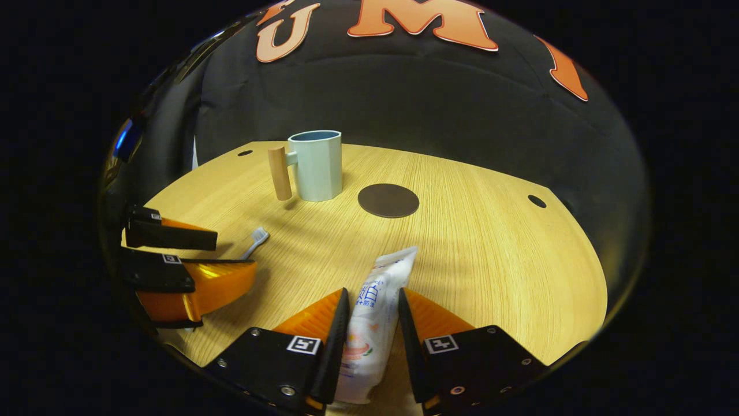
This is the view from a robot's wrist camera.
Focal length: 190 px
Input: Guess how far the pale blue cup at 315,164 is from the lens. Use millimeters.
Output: The camera is 216 mm from the pale blue cup at 315,164.
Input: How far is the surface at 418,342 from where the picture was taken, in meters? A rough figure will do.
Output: Close to 0.07 m.
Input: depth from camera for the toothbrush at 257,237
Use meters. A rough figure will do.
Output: Around 0.19 m.
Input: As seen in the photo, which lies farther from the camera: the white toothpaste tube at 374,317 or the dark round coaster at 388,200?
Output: I'd go with the dark round coaster.
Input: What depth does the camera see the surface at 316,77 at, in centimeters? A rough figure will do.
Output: Close to 36 cm.
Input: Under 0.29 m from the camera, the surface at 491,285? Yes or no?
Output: yes
